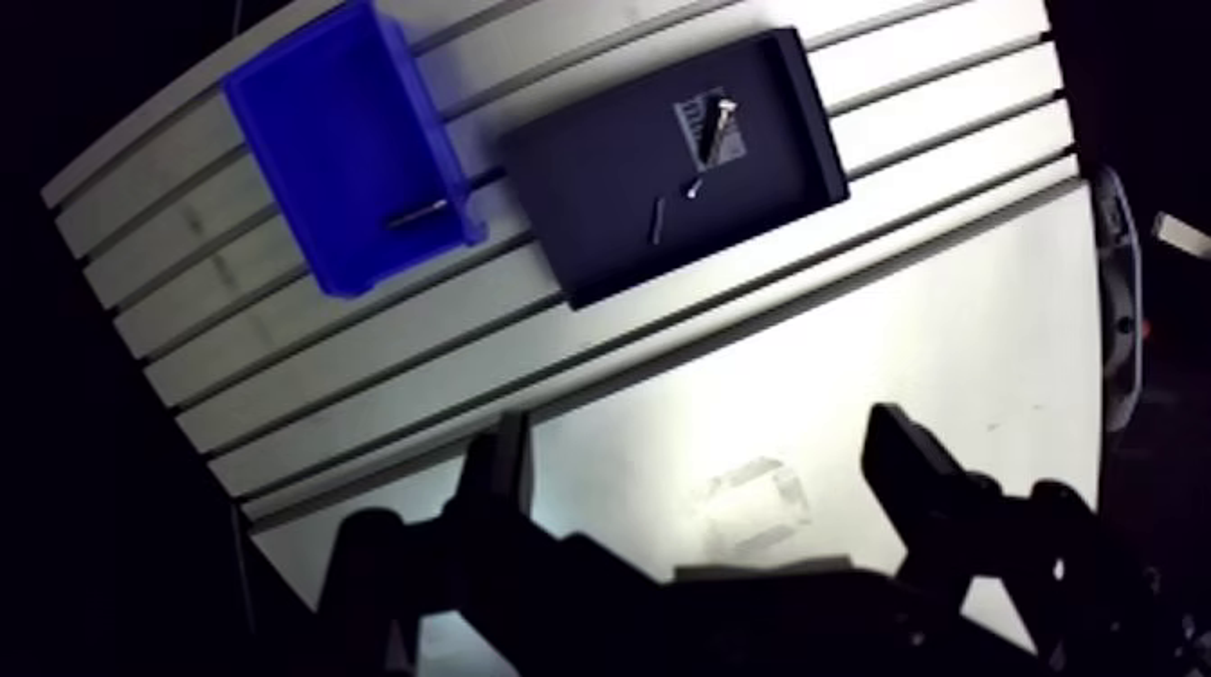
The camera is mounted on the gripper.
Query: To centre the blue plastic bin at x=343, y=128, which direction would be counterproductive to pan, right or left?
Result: right
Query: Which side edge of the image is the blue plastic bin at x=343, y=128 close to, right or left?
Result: left
